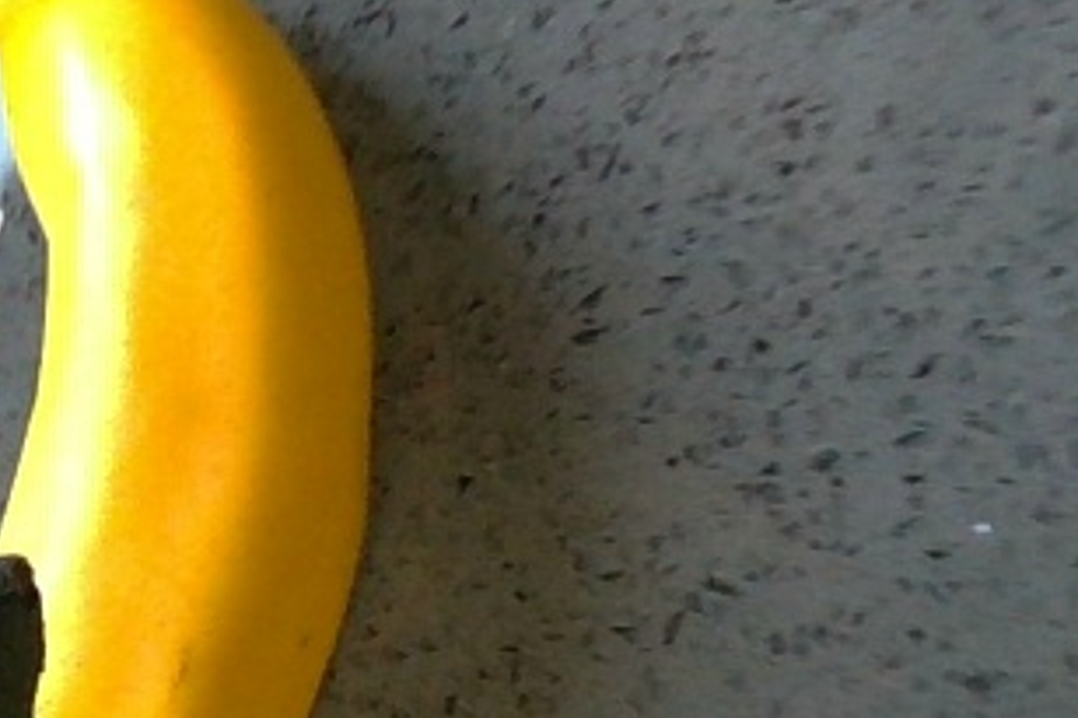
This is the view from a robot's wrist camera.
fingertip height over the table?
0.072 m
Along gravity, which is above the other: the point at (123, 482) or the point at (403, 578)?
The point at (123, 482)
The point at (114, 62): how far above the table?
0.032 m
